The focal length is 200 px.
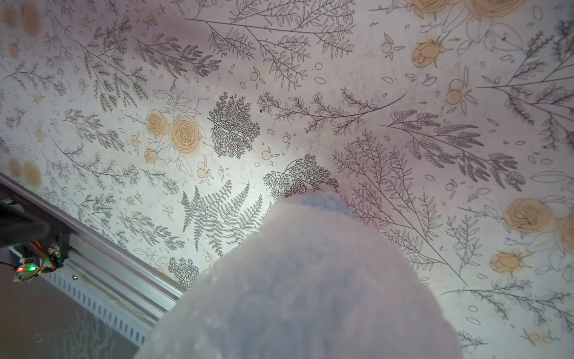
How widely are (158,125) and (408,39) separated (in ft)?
0.857

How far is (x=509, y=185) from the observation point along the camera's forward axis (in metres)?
0.159

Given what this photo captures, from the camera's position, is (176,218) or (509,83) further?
(176,218)

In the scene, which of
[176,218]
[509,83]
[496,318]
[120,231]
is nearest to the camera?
[509,83]

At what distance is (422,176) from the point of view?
0.569 ft

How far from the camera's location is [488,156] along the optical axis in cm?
15.9

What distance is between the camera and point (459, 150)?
163mm

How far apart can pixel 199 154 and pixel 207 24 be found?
0.400 feet

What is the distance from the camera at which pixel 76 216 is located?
30.0 centimetres

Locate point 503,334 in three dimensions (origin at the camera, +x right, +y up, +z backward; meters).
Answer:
(0.195, -0.131, -0.178)

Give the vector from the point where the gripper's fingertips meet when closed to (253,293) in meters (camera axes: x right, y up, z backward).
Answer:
(-0.017, -0.011, -0.018)

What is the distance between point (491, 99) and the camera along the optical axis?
0.153m

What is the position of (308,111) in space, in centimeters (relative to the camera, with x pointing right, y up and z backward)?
(2.3, 5.6, -18.9)

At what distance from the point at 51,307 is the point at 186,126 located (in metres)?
0.418

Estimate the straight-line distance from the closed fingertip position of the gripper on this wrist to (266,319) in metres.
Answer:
0.015

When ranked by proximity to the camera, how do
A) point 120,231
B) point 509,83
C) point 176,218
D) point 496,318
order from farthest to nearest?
point 120,231 → point 176,218 → point 496,318 → point 509,83

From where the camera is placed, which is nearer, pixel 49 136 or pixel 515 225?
pixel 515 225

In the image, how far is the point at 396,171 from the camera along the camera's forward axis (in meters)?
0.178

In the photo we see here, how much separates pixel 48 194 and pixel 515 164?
1.844 feet

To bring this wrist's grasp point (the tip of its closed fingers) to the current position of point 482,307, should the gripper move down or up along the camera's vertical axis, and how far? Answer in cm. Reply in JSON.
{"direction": "down", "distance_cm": 5.8}

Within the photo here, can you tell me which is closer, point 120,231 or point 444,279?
point 444,279

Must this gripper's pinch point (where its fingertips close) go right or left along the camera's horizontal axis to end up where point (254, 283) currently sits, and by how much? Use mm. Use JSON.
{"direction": "left", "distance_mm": 18}

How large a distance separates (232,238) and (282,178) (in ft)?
0.304

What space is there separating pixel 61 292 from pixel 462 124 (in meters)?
0.587

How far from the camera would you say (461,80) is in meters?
0.156

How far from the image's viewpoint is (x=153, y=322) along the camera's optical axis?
0.292m

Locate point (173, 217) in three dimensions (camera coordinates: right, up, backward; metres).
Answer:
(-0.138, -0.048, -0.252)
